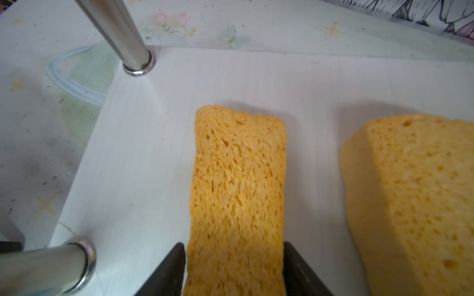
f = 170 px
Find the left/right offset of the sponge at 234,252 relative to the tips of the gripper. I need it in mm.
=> 2 millimeters to the right
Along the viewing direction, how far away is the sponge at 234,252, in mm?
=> 77 millimeters
